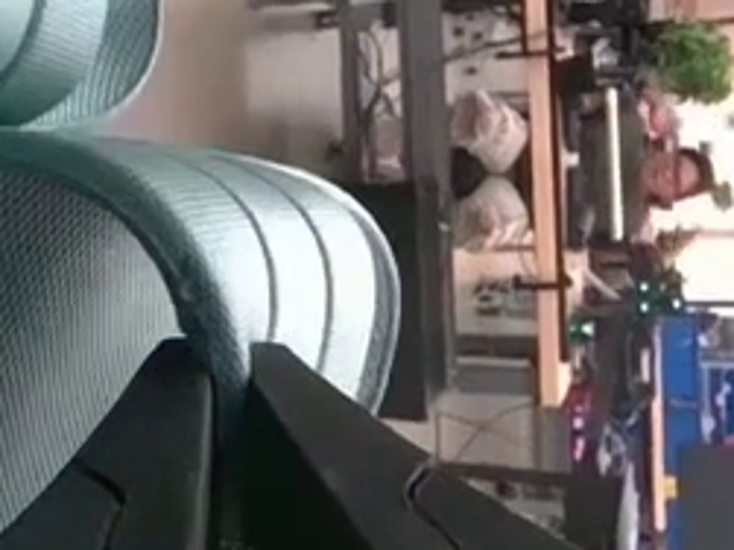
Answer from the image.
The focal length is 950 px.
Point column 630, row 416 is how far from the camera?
308.2 cm.

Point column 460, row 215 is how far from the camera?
277.9 cm.

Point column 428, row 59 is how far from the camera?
270.9 cm.

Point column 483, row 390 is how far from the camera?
291.0 cm.

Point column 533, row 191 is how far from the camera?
271.3 cm.

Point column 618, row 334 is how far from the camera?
309.0 cm.

